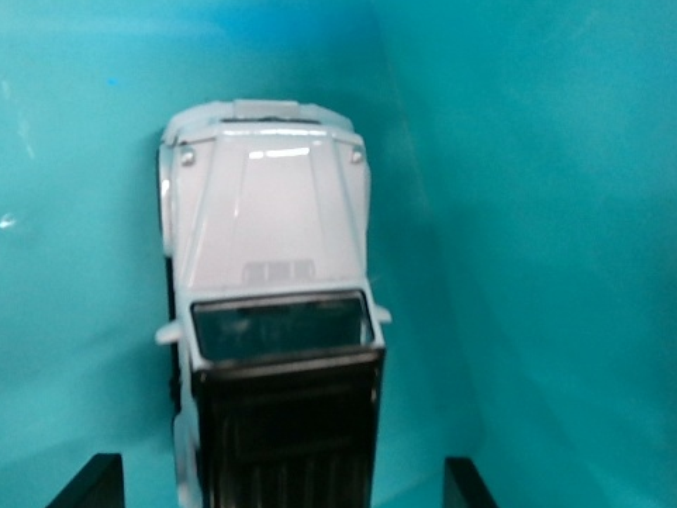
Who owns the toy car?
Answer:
I can't tell from the photo.
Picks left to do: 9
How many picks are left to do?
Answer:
9 picks
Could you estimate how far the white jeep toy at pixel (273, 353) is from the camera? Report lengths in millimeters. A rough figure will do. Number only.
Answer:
114
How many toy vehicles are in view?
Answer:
There is one toy vehicle in view.
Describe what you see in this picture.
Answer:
A white toy jeep with a black roof sits on a glossy teal surface, with two dark gripper tips at the bottom edge.
